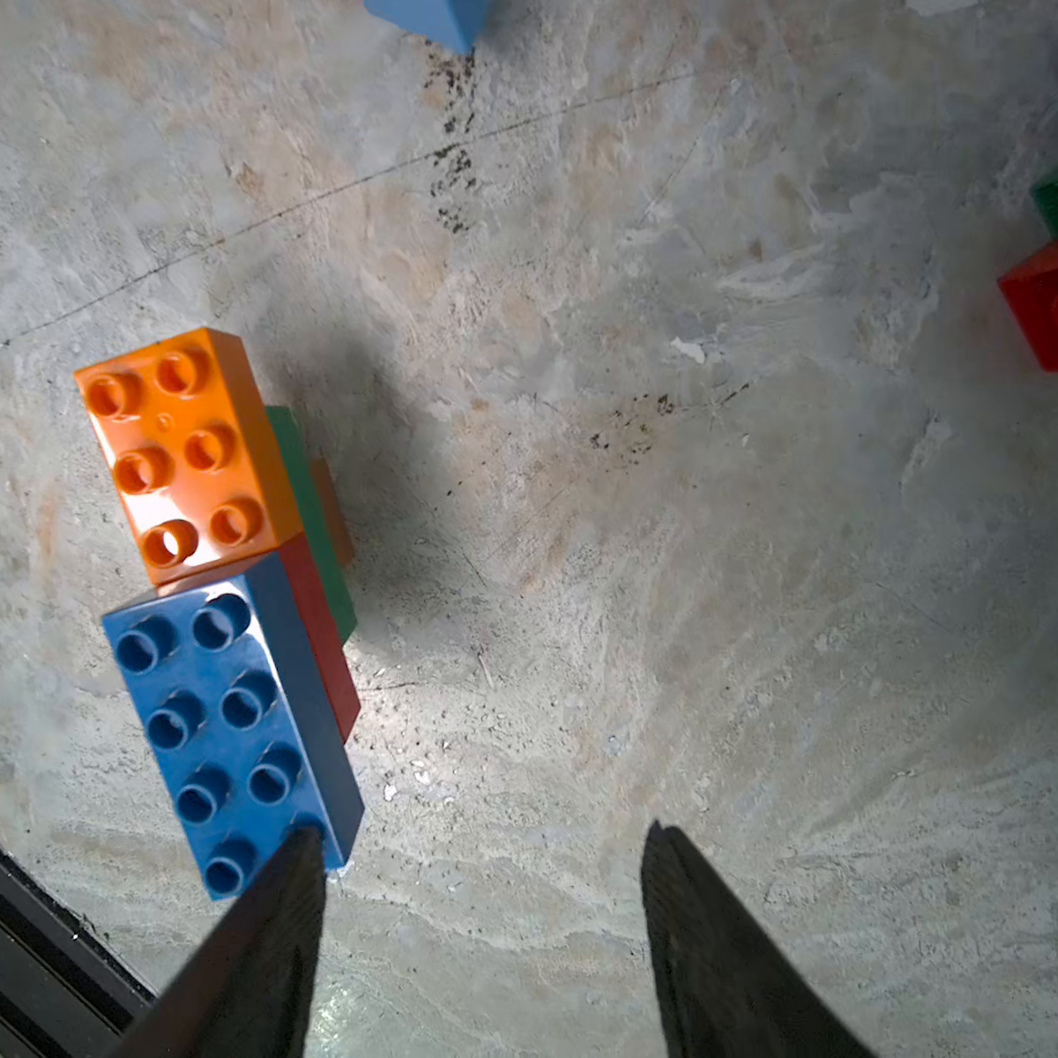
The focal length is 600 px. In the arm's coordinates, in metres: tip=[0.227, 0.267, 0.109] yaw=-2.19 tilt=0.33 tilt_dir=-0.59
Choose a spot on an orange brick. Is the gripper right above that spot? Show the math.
Orange brick: at (175, 406)
Going straight down, the gripper lands at: (472, 642)
Error right in the picture ≈ -0.066 m
Error up in the picture ≈ 0.068 m
Picture right, in the arm's axes = (cos(yaw), sin(yaw)) = (cos(-2.19), sin(-2.19)) = (-0.580, -0.814)
Picture up, in the arm's axes = (-sin(yaw), cos(yaw)) = (0.814, -0.580)
Move = error right · picture right + error up · picture up = -0.066 · (-0.580, -0.814) + 0.068 · (0.814, -0.580) = (0.094, 0.014) m
Target = tip + move = (0.227, 0.267) + (0.094, 0.014) = (0.321, 0.281) m
Length of the move = √(0.094² + 0.014²) = 0.095 m
Lined up (within 0.02 m)? 0.095 ≥ 0.02, so no
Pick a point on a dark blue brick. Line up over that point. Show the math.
Dark blue brick: at (211, 644)
Going straight down, the gripper lands at: (472, 642)
Error right in the picture ≈ -0.051 m
Error up in the picture ≈ 0.025 m
Picture right, in the arm's axes = (cos(yaw), sin(yaw)) = (cos(-2.19), sin(-2.19)) = (-0.580, -0.814)
Picture up, in the arm's axes = (-sin(yaw), cos(yaw)) = (0.814, -0.580)
Move = error right · picture right + error up · picture up = -0.051 · (-0.580, -0.814) + 0.025 · (0.814, -0.580) = (0.050, 0.027) m
Target = tip + move = (0.227, 0.267) + (0.050, 0.027) = (0.277, 0.294) m
Length of the move = √(0.050² + 0.027²) = 0.057 m
Lined up already (within 0.02 m)? 0.057 ≥ 0.02, so no
